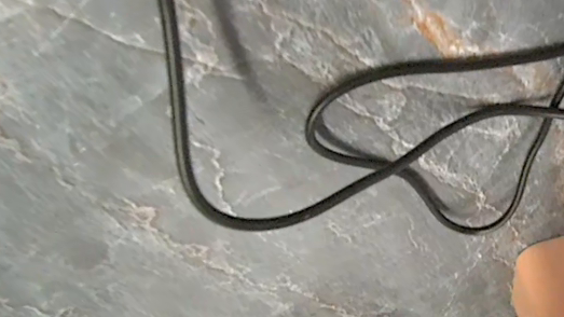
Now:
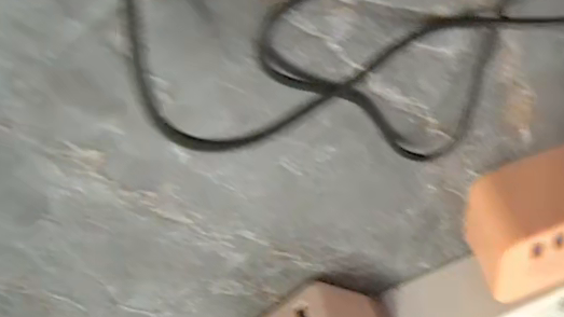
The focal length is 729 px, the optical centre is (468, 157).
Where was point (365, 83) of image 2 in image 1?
[413, 160]
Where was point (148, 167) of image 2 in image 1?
[200, 224]
